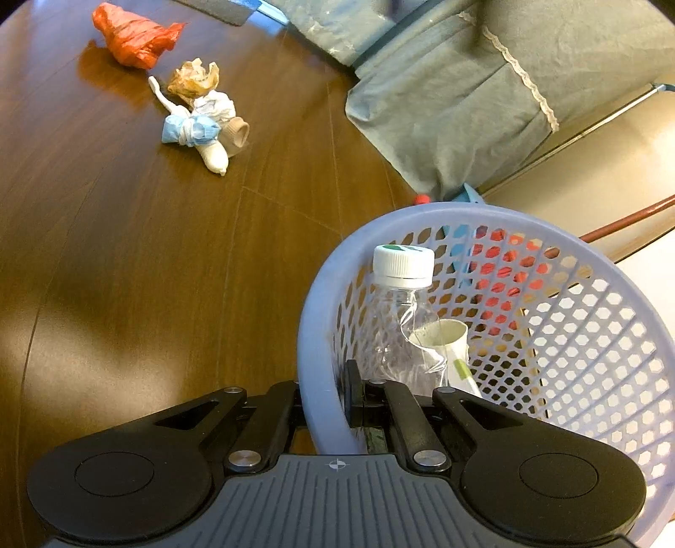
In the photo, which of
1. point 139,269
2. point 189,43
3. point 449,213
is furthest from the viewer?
point 189,43

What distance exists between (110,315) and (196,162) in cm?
18.8

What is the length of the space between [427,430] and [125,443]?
0.068 metres

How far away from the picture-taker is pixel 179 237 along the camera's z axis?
0.252 m

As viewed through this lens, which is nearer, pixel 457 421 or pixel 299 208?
pixel 457 421

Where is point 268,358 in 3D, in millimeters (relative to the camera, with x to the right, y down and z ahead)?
(-60, 62, 266)

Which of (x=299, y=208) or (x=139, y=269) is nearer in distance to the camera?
(x=139, y=269)

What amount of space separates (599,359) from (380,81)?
695mm

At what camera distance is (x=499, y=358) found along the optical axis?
0.212 metres

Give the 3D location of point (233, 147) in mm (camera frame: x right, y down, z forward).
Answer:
(-115, -153, 312)

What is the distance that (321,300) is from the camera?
102 millimetres

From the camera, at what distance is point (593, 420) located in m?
0.157

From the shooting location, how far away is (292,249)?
0.342m

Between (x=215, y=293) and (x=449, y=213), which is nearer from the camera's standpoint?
(x=449, y=213)

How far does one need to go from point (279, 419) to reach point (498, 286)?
16.9 cm

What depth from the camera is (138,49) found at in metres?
0.255

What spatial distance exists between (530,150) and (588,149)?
193 mm

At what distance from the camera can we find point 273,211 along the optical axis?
1.134 feet

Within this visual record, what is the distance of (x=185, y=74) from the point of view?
27.4 centimetres

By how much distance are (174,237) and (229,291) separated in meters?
0.069

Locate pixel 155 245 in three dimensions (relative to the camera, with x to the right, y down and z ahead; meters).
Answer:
(-0.153, -0.034, 0.233)

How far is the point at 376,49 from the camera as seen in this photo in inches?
28.12

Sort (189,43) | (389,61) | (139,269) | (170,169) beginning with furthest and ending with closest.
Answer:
(389,61) → (189,43) → (170,169) → (139,269)
